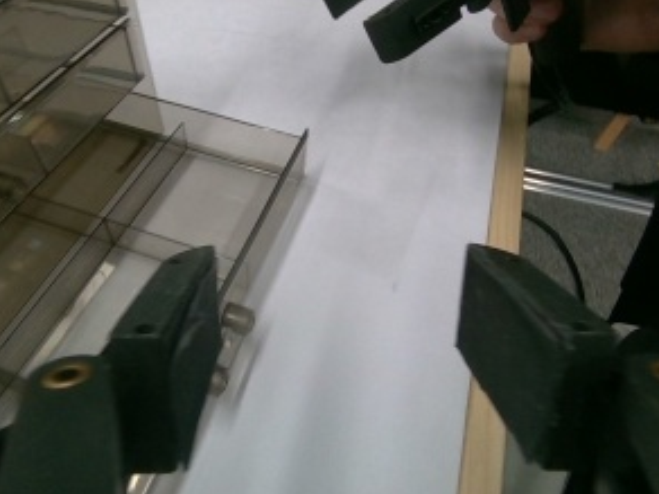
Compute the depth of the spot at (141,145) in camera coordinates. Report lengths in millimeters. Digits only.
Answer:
263
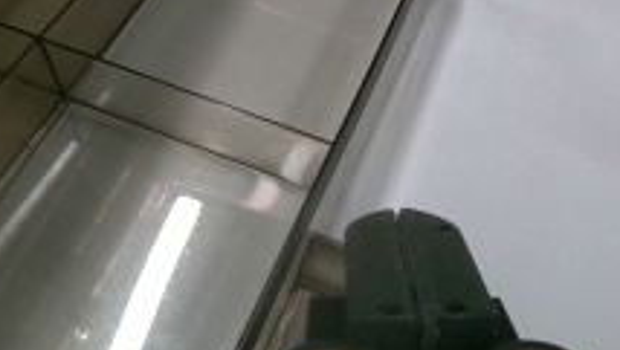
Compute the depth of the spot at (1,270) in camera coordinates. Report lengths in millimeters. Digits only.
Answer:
123
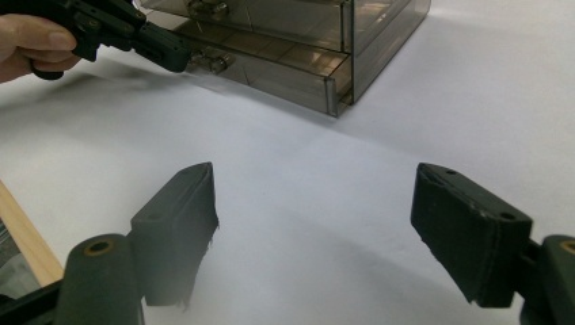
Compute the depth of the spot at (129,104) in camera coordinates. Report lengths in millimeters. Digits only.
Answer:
247
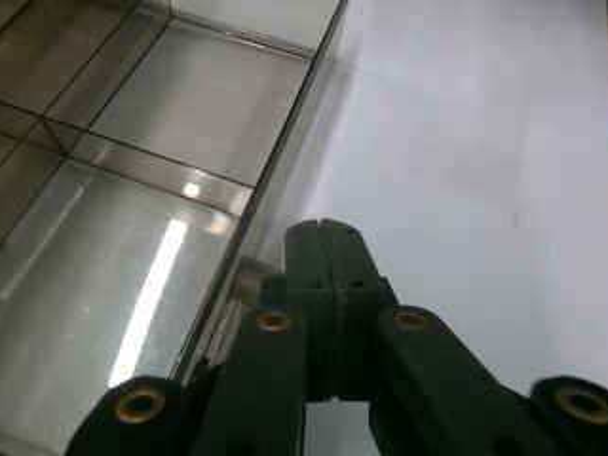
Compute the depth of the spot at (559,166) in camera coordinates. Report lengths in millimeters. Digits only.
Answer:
148
